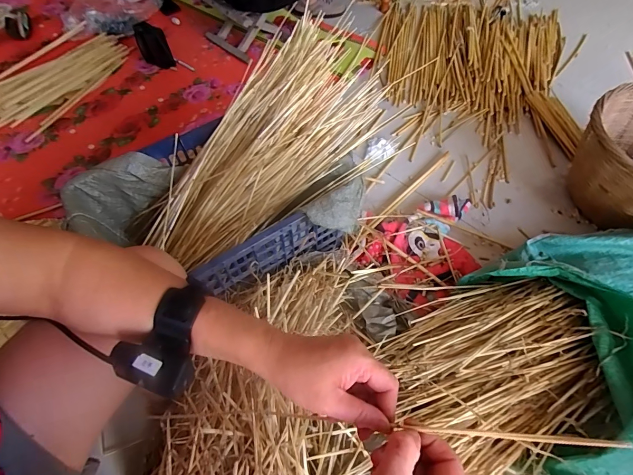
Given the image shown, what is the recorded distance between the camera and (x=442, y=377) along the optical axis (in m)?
0.616

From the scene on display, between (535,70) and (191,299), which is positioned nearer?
(191,299)

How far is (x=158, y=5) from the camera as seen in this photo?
1.486 meters

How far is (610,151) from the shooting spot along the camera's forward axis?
0.755m

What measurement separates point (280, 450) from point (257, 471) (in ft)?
0.152

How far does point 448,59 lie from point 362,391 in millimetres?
1347

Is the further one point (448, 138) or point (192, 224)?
point (448, 138)

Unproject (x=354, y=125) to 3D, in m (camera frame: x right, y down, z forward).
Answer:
(0.077, -0.225, 0.667)

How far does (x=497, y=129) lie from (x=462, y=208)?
392 mm

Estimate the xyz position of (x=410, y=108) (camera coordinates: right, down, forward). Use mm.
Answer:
(334, -460, 1180)

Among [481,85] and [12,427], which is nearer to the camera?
[12,427]

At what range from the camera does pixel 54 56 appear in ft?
4.200

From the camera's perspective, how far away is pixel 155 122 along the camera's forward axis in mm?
1143

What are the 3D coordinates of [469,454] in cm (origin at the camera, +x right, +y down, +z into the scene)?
(27.7, 39.4, 60.1)

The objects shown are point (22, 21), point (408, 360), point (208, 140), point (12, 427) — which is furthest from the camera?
point (22, 21)

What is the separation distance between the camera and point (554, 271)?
649 millimetres

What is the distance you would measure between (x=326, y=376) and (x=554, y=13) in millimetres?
1919

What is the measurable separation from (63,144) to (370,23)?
1.364m

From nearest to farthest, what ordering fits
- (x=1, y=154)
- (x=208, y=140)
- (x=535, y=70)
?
(x=208, y=140) → (x=1, y=154) → (x=535, y=70)

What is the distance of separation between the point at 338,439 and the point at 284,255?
36.0 centimetres

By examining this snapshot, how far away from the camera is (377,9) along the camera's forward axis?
1517 mm

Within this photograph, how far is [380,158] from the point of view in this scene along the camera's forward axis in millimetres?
1056

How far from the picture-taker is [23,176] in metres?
1.061
